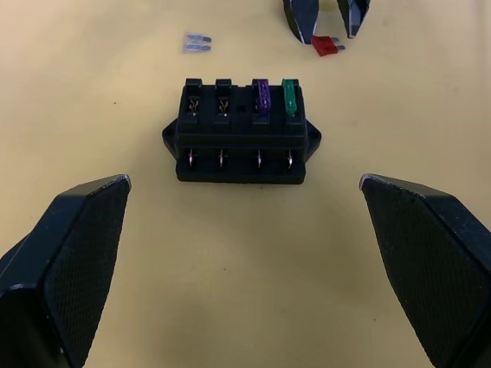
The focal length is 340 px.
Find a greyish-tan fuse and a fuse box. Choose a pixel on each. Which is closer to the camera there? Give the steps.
Greyish-tan fuse: pixel (195, 41), depth ≈ 24.0 cm
Fuse box: pixel (240, 132), depth ≈ 16.0 cm
Compare the depths: 16.0 < 24.0
Closer: fuse box
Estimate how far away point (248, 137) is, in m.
0.158
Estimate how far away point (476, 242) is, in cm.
6.2
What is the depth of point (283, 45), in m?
0.238
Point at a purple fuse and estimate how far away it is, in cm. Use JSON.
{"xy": [263, 95], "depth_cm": 16.0}
